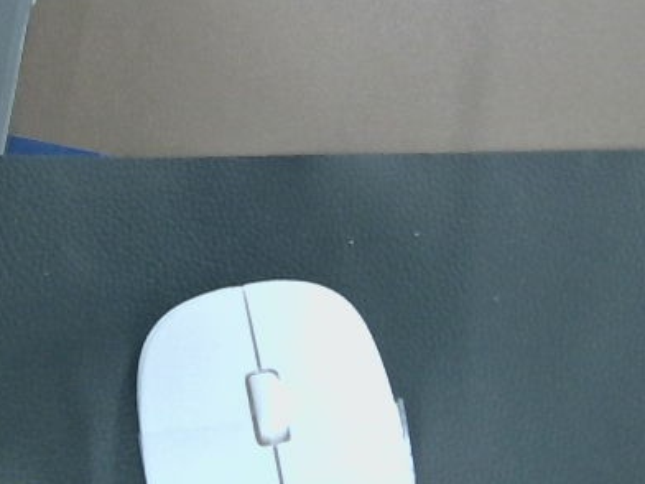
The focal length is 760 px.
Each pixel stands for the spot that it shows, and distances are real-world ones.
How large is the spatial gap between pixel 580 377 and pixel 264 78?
0.366 ft

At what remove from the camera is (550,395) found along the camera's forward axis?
202 mm

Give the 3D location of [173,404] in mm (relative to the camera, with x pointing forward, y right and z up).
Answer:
(173, -34, -37)

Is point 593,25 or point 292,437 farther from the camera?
point 593,25

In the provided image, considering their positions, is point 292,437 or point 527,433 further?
point 527,433

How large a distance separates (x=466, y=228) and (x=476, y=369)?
36 mm

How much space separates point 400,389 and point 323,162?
60mm

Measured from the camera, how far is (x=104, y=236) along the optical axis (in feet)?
0.60

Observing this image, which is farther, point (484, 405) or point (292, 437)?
point (484, 405)

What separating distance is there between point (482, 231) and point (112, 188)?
94 mm

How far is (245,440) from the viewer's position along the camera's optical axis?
0.566 ft

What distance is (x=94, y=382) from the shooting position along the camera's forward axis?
0.595 ft

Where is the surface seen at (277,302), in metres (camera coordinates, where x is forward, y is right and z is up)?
(0.179, -0.011, -0.014)

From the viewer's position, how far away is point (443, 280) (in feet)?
0.65

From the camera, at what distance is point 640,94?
0.21 m

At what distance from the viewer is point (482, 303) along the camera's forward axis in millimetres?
199

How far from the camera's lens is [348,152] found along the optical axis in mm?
199

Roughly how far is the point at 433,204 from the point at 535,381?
0.05 meters

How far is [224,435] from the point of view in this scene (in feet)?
0.57

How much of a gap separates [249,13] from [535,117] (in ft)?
0.26

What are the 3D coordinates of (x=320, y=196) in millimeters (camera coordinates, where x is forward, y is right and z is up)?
(193, -1, 11)
